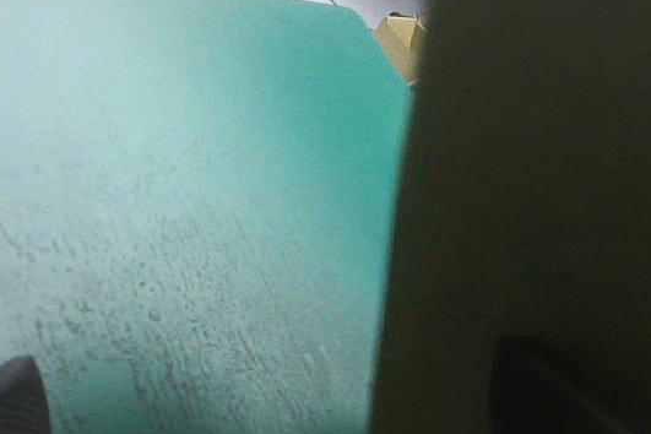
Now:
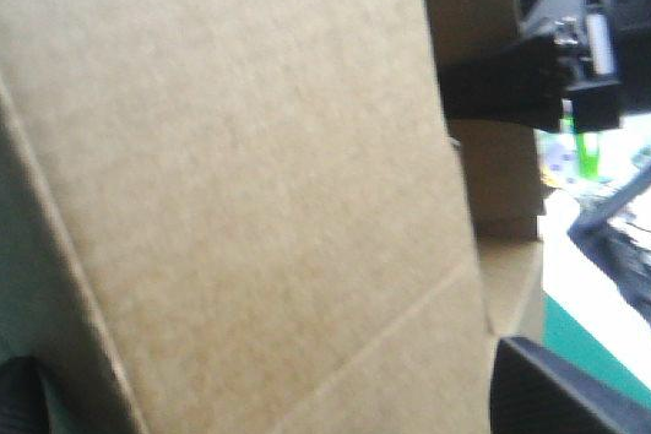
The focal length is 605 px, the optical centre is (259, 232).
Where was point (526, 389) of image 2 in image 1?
on the gripper
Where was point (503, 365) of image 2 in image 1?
on the gripper
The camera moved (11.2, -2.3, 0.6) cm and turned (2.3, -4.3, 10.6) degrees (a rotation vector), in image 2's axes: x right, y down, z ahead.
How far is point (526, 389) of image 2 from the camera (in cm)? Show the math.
Same point in image 1: it moves with the camera, so can't triangulate
Estimated depth ≈ 10.5 cm
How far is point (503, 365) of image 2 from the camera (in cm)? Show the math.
Same point in image 1: it moves with the camera, so can't triangulate
Estimated depth ≈ 11.3 cm
